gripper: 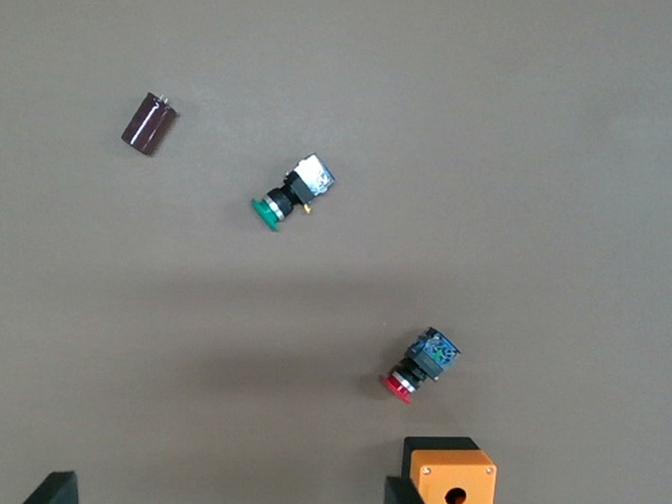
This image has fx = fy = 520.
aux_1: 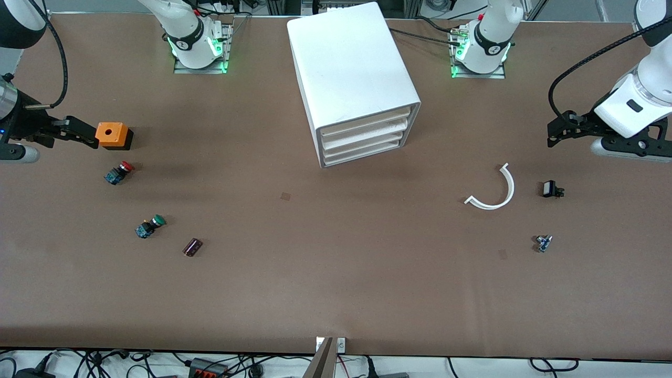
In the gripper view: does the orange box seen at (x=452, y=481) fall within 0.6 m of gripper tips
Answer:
Yep
